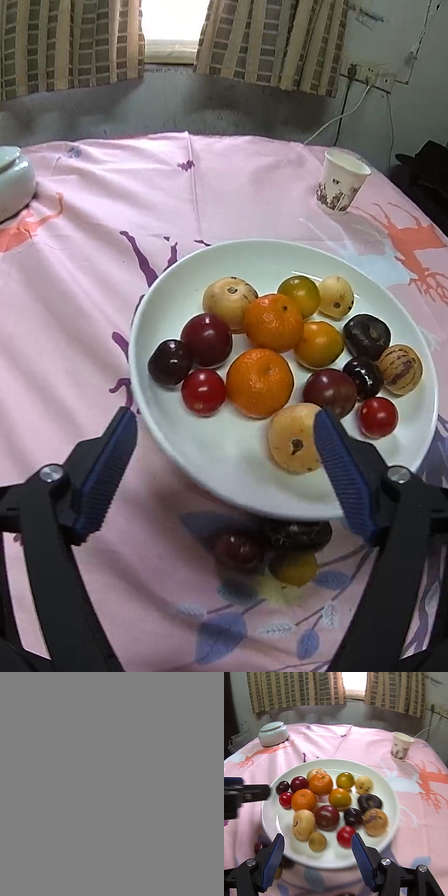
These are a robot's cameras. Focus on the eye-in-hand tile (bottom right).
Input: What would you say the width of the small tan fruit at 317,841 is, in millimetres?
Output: Roughly 29 millimetres
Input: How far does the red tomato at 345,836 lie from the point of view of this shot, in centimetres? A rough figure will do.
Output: Roughly 19 centimetres
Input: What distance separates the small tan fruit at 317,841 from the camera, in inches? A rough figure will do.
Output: Roughly 7 inches
